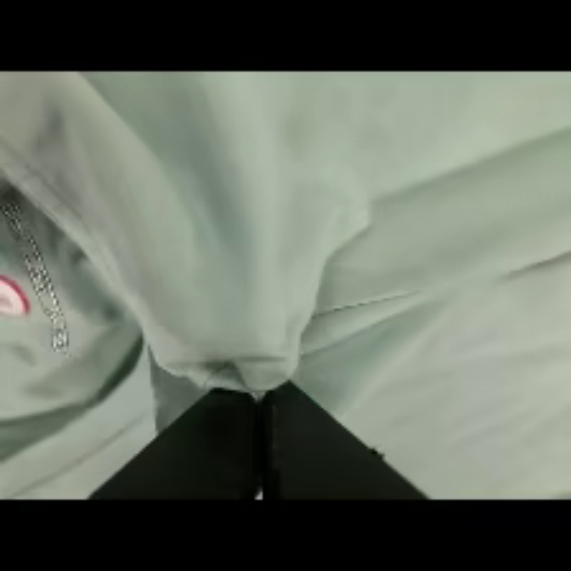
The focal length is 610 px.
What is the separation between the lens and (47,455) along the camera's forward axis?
0.767 feet

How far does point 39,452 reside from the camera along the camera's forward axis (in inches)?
9.14

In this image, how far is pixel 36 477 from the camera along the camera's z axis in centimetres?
23.9
